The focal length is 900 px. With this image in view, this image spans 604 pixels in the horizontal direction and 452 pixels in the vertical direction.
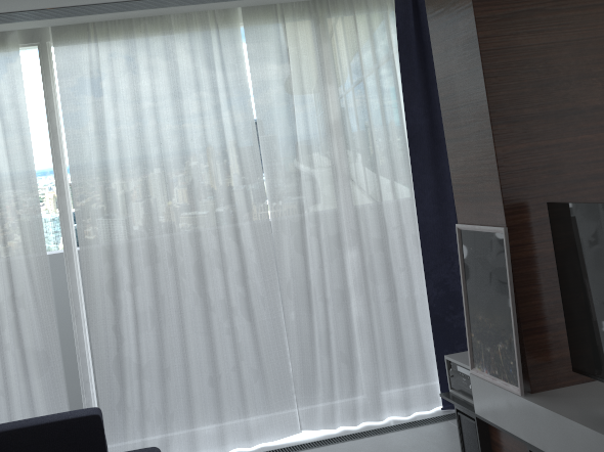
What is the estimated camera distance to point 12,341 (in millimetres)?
5104

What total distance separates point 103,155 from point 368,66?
1.70m

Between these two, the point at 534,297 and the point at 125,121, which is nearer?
the point at 534,297

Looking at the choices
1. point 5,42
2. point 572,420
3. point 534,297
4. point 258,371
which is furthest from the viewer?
point 258,371

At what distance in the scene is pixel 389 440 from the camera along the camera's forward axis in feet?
17.1

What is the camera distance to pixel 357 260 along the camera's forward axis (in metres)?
5.50

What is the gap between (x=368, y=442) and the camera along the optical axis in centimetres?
523

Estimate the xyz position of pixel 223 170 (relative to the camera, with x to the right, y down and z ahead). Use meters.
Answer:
(-0.46, -0.33, 5.26)

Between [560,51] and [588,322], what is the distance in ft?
3.79

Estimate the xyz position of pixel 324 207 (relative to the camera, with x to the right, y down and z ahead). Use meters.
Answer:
(0.13, -0.12, 5.48)

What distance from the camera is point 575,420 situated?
351cm

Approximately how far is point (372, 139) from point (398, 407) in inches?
63.3

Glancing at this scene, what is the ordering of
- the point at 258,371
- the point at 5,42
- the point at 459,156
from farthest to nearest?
the point at 258,371 > the point at 5,42 > the point at 459,156

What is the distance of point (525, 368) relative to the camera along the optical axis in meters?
3.95

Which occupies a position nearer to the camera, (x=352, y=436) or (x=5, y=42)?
(x=5, y=42)

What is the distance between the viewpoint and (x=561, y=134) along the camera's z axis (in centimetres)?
393

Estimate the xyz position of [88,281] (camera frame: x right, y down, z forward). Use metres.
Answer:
(-1.20, 0.31, 5.11)

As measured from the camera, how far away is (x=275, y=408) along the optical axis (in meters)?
5.40

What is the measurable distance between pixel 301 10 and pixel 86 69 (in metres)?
1.34

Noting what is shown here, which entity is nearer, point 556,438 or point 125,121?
point 556,438

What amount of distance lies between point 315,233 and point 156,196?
97 cm

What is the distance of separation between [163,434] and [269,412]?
0.62m

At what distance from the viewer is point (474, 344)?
4335mm
